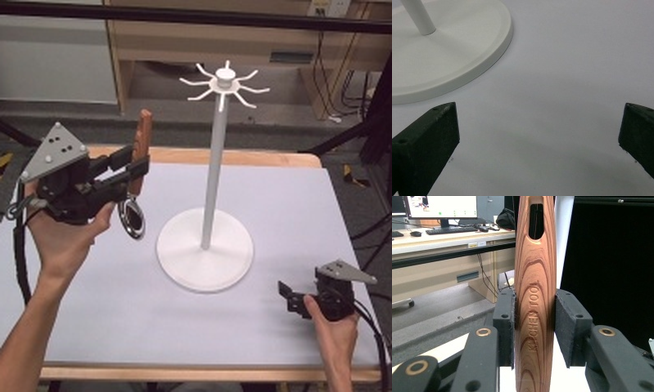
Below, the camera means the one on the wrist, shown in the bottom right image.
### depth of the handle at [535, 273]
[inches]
Approximately 3.7 in.

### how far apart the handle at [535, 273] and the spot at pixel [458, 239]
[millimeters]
Estimated: 1400 mm.

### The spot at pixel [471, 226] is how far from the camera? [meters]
It's roughly 1.698 m from the lens.

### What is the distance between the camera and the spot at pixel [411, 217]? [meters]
That's 1.368 m.

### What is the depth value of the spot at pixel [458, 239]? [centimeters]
Estimated at 133.5 cm.

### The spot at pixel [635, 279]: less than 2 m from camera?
yes

